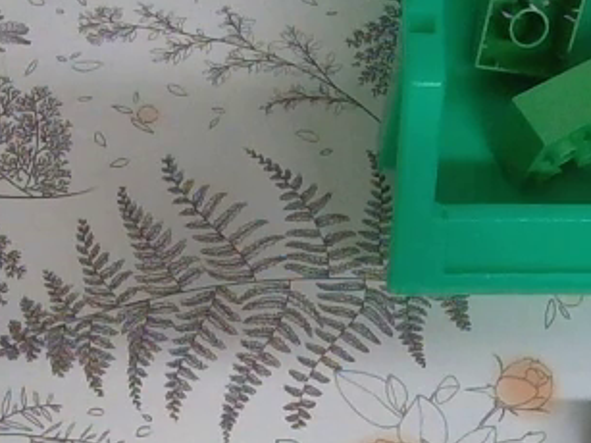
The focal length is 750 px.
<question>Say whether the green plastic bin at 580,241 is located less than 400 mm from the camera that shot this.
Options: No | Yes</question>
<answer>Yes</answer>
<question>From the camera, how far is point 528,332?
Options: 152 mm | 247 mm</question>
<answer>247 mm</answer>
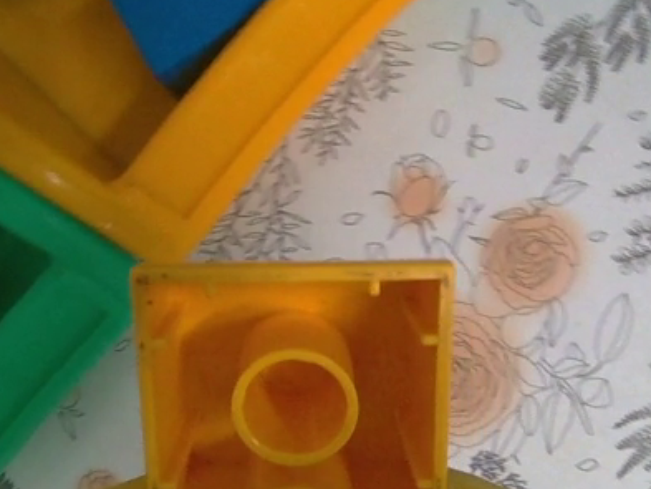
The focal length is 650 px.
<question>Say whether the orange bin at 252,85 is located less than 100 mm from the camera that shot this.
Options: No | Yes</question>
<answer>No</answer>
<question>From the camera, how far is point 383,458?
Options: 40 mm | 79 mm</question>
<answer>79 mm</answer>
